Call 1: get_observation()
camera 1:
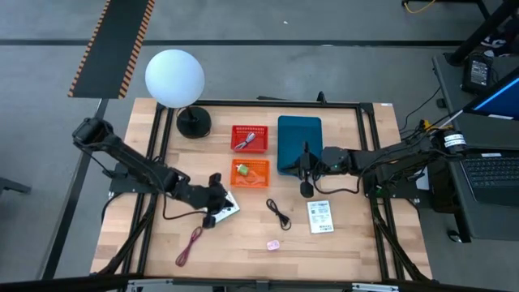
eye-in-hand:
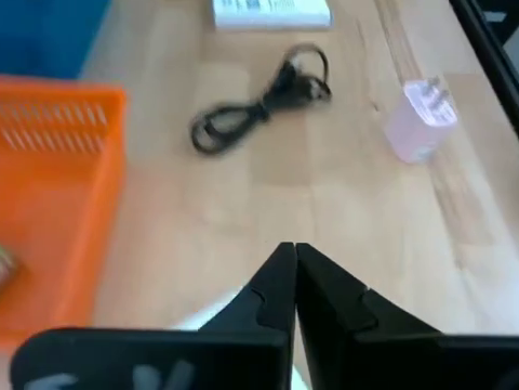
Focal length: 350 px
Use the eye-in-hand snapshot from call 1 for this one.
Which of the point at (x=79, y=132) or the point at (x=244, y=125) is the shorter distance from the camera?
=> The point at (x=79, y=132)
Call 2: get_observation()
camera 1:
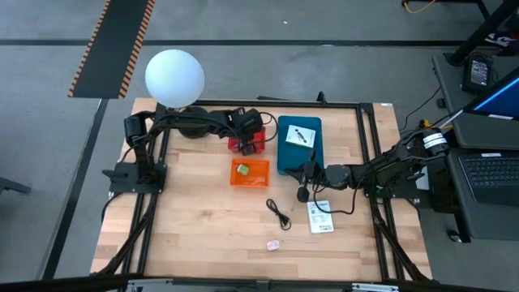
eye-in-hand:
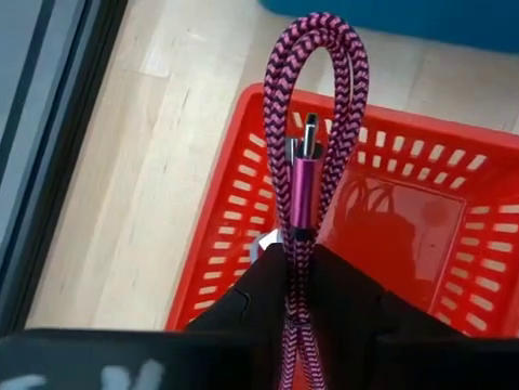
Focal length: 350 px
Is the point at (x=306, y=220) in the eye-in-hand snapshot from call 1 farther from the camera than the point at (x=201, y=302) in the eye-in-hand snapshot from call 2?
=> Yes
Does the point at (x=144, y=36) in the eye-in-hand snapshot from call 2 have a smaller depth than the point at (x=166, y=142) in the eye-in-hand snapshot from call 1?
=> Yes
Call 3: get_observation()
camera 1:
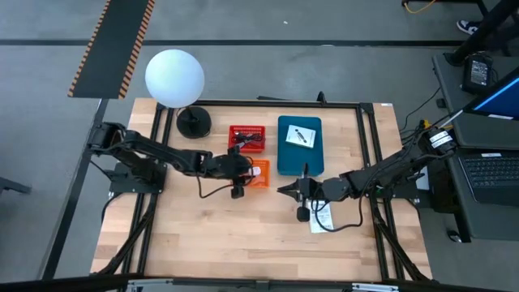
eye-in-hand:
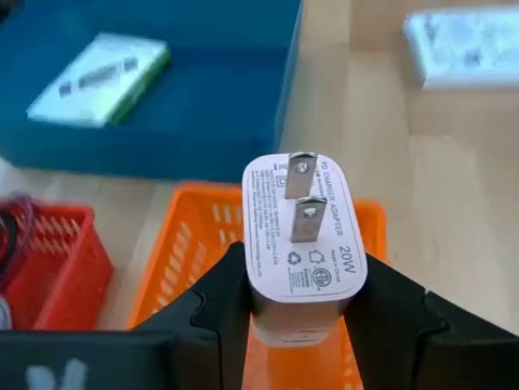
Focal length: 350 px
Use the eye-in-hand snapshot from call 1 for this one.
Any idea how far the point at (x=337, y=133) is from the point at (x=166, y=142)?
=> 0.138m
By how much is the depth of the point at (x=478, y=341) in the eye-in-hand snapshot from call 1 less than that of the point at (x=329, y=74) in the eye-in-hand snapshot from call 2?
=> 0.157m
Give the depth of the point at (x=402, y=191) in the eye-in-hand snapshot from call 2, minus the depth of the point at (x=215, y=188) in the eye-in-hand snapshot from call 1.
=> -0.079m
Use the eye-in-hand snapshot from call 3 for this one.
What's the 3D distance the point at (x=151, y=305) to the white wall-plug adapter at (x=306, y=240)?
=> 0.116m
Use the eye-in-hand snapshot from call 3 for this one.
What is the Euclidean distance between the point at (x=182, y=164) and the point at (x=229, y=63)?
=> 0.149m
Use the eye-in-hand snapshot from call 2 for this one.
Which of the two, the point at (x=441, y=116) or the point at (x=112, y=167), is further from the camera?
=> The point at (x=112, y=167)
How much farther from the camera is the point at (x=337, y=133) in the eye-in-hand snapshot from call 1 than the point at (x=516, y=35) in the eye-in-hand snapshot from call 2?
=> 0.139m
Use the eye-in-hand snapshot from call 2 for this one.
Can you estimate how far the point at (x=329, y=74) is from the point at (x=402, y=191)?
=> 0.074m
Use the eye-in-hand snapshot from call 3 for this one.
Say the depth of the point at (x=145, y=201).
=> 0.263m
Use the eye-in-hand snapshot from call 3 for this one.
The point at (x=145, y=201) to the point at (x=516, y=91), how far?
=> 0.308m
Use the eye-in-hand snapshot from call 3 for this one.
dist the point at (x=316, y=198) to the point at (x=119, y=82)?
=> 0.291m
